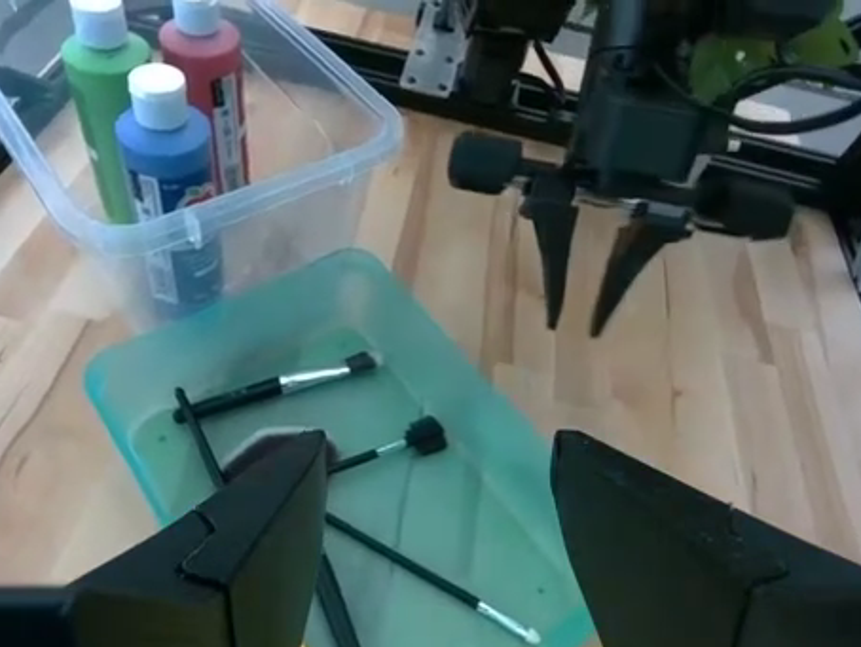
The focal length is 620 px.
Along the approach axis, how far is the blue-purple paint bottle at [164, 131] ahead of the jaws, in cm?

24

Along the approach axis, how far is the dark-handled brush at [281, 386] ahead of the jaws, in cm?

27

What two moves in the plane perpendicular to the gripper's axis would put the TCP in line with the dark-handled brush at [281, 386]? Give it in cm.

8 to the left, 10 down

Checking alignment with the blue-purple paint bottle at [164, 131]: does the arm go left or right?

left

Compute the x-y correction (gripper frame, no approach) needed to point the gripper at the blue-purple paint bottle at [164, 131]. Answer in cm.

13 to the left, 5 up

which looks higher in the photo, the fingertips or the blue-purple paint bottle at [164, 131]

the blue-purple paint bottle at [164, 131]

